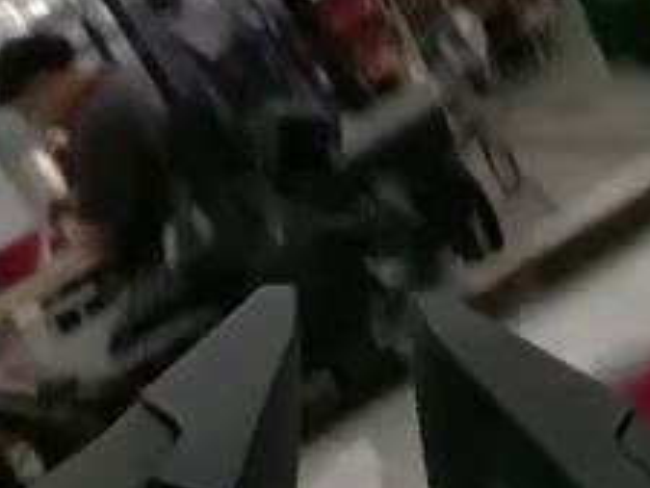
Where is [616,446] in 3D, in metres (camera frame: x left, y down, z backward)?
(-0.021, 0.015, -0.071)

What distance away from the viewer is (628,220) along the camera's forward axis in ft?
2.688

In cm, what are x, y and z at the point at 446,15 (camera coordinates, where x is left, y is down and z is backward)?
(-58.9, -112.3, -457.4)

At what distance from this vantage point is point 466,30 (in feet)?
15.074

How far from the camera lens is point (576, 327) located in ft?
2.268

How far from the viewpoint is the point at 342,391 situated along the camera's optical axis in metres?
0.789

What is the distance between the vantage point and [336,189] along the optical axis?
0.669 m

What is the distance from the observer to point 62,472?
0.064 meters

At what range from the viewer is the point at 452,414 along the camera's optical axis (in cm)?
9.5

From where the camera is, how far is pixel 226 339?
90 mm

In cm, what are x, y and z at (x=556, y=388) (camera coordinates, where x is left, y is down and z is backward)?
(-1.9, 1.2, -8.1)

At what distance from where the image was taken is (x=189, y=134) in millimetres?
687
